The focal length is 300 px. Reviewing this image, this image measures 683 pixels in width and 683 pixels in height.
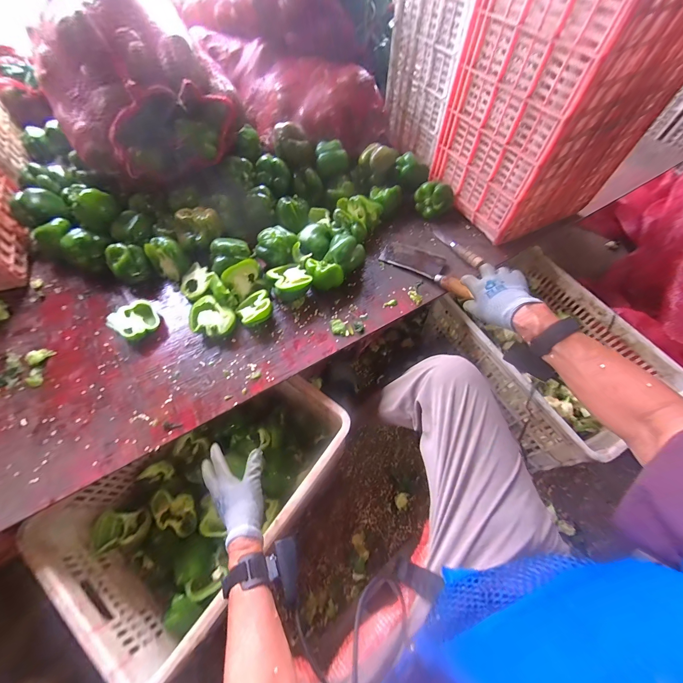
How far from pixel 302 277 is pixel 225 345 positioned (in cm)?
21.7

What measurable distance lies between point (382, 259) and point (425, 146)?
0.399 meters

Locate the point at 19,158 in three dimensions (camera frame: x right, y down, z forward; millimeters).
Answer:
(-970, -551, 902)

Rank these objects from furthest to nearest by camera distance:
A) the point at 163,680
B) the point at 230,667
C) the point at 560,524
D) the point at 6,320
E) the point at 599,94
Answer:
the point at 560,524 → the point at 6,320 → the point at 599,94 → the point at 163,680 → the point at 230,667

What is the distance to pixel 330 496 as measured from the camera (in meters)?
0.794

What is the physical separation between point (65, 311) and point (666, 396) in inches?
40.98

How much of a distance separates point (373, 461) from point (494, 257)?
0.633 metres

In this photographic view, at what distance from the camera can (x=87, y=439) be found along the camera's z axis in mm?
518

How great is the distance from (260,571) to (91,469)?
1.109ft

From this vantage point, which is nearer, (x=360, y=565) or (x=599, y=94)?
(x=599, y=94)

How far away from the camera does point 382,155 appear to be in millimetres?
769

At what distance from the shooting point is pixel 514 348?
489mm

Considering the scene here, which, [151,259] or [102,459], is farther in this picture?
[151,259]

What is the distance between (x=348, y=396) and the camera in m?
0.925

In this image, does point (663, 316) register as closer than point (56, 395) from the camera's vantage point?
No

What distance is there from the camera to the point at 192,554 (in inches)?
23.60

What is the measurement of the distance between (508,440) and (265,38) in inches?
46.51

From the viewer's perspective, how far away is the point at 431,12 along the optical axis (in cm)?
71.3

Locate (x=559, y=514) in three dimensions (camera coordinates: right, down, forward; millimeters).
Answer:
(588, 465, 807)

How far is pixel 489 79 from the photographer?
0.628 metres

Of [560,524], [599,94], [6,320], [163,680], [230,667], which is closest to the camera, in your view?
[230,667]

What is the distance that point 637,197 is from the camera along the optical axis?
107.7cm

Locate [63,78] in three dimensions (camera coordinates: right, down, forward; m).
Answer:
(-0.574, -0.544, 0.619)
